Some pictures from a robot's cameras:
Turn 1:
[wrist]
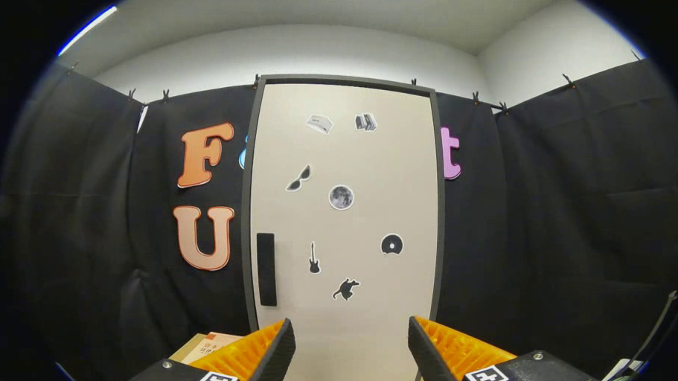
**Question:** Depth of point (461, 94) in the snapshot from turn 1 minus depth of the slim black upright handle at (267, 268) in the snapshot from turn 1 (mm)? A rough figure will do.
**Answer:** Point (461, 94) in the snapshot from turn 1 is farther by 1096 mm.

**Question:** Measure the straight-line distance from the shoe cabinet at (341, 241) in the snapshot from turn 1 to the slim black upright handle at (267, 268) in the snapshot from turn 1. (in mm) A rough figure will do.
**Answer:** My estimate is 140 mm.

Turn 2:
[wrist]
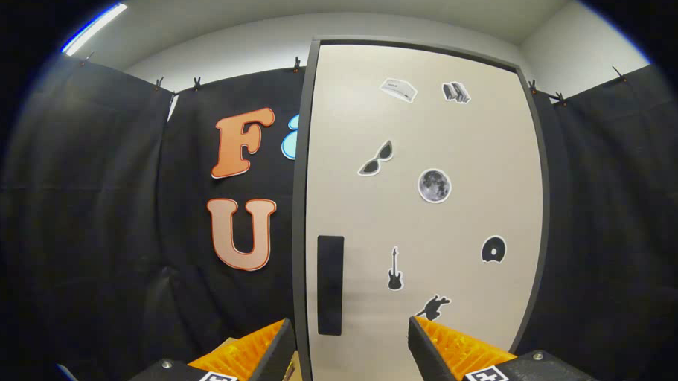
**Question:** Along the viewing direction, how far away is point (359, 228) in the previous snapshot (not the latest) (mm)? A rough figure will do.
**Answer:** I'd say 425 mm.

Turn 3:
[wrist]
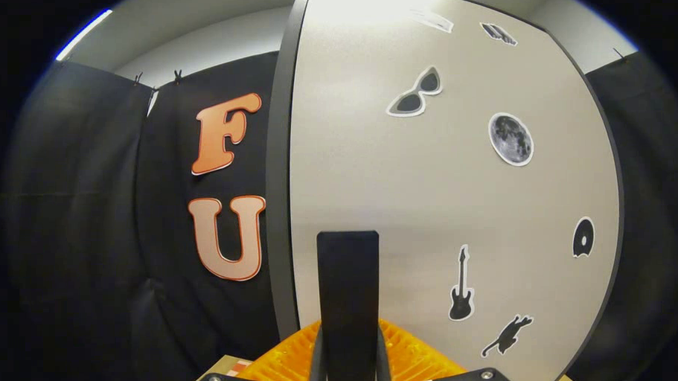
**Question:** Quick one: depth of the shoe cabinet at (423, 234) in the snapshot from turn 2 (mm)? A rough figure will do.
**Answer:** Its depth is about 285 mm.

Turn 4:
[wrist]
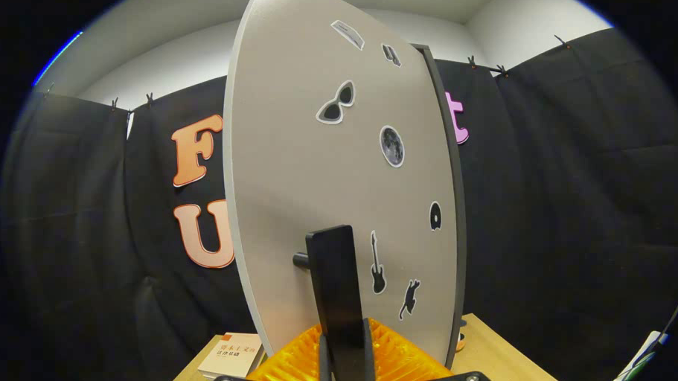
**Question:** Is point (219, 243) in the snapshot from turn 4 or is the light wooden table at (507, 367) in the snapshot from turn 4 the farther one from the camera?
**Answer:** Point (219, 243) in the snapshot from turn 4 is the farther one.

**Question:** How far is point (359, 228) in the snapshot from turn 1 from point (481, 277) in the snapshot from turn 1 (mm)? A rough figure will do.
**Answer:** 1101 mm or so.

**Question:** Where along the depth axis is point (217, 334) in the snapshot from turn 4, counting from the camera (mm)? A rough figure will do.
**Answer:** Point (217, 334) in the snapshot from turn 4 sits about 838 mm away.

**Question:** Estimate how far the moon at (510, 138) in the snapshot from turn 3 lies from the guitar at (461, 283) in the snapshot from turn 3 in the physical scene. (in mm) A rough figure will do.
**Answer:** roughly 130 mm

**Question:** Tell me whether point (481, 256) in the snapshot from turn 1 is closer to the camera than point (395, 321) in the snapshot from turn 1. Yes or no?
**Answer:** No

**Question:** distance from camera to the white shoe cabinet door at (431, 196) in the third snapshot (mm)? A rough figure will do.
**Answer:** 150 mm, roughly.

